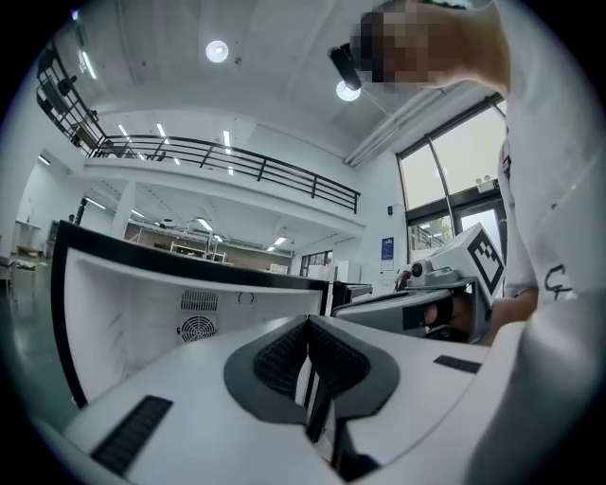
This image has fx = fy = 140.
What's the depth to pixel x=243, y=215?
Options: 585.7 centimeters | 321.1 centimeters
321.1 centimeters
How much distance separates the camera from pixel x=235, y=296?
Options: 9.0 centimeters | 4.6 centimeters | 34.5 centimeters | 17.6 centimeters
34.5 centimeters
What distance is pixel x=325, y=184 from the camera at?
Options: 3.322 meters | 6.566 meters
3.322 meters
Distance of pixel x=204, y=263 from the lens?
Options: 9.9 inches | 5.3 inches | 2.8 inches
5.3 inches
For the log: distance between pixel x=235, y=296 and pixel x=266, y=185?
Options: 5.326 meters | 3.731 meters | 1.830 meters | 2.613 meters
2.613 meters
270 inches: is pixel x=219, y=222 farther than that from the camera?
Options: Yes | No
No
